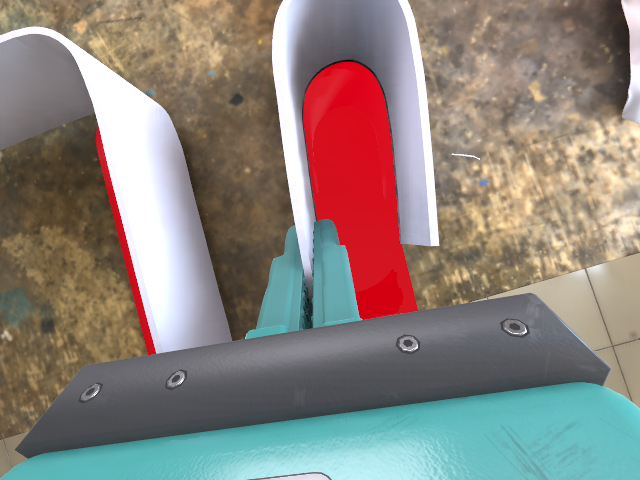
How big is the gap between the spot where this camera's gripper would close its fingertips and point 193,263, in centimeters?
6.9

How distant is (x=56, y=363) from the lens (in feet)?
0.642

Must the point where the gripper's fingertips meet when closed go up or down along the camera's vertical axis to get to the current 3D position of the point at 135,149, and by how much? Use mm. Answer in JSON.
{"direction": "up", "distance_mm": 42}

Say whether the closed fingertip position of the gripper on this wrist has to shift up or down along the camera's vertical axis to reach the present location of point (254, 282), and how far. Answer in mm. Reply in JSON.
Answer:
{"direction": "down", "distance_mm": 29}

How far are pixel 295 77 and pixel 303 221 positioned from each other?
8.1 cm

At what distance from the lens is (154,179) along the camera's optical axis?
142 millimetres

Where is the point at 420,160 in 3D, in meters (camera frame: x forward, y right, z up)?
(0.111, 0.040, 0.031)

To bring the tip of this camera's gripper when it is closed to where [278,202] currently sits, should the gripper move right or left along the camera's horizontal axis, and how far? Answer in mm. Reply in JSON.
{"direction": "left", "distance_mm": 24}

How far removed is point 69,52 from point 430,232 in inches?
7.19

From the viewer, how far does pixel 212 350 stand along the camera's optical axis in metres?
0.067

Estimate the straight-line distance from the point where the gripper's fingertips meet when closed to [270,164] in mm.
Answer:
63

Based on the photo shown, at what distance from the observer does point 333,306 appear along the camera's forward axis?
8.8 cm

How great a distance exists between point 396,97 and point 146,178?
0.129 metres

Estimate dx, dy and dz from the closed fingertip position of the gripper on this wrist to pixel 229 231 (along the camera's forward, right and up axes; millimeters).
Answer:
(32, -56, 5)

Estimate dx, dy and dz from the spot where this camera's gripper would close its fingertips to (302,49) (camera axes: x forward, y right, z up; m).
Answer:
(-0.014, -0.005, 0.093)

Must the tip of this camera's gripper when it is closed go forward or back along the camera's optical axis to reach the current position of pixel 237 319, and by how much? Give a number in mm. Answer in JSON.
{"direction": "forward", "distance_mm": 31}

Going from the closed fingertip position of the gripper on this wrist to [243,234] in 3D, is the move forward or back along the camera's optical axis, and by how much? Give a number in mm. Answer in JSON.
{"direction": "forward", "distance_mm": 31}

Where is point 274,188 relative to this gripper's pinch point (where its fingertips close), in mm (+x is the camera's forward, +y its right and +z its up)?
(29, -26, 32)

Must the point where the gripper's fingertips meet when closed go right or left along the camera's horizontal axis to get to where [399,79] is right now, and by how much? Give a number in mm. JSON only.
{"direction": "right", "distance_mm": 40}

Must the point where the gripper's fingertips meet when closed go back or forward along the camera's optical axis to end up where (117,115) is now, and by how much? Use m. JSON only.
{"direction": "back", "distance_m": 0.026}
